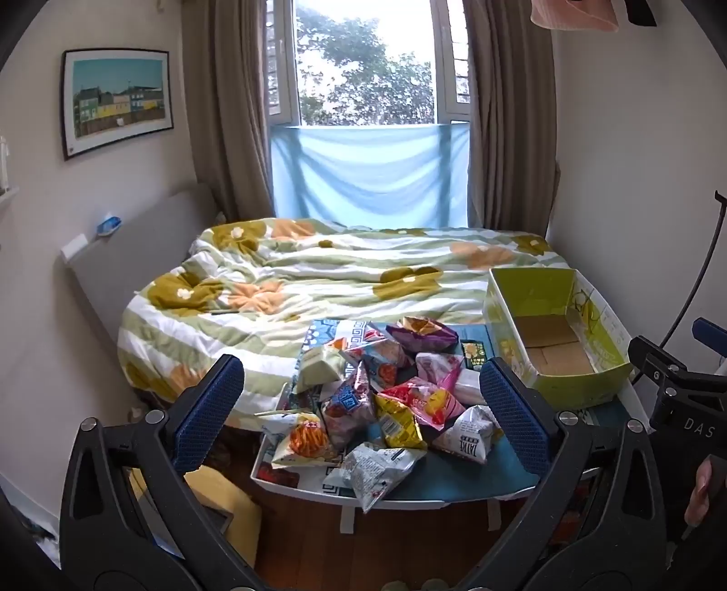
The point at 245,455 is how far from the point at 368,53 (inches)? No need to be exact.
93
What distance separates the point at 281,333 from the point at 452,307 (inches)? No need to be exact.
25
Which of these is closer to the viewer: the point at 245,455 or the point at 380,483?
point at 380,483
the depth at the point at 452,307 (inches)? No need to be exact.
38
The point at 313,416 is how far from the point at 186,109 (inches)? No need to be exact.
78
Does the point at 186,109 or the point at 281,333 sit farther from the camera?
point at 186,109
